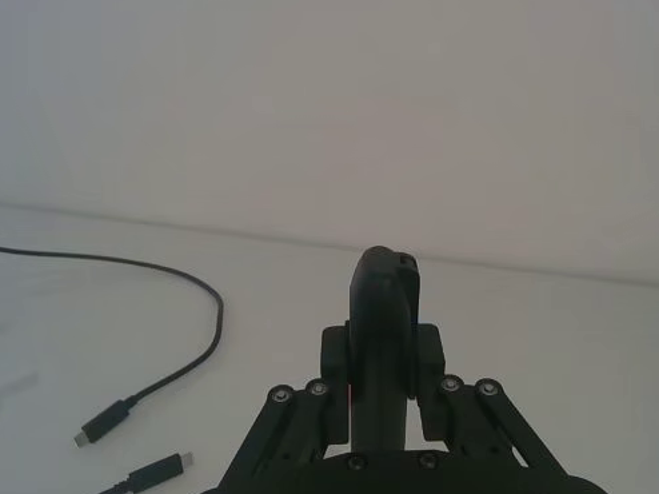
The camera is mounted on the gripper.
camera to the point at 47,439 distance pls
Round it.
Approximately 32 centimetres.
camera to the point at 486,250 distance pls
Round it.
Approximately 55 centimetres.
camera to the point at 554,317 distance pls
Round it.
Approximately 41 centimetres.
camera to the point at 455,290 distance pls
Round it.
Approximately 45 centimetres.
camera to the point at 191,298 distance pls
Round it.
Approximately 46 centimetres.
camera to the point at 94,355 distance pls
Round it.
Approximately 40 centimetres.
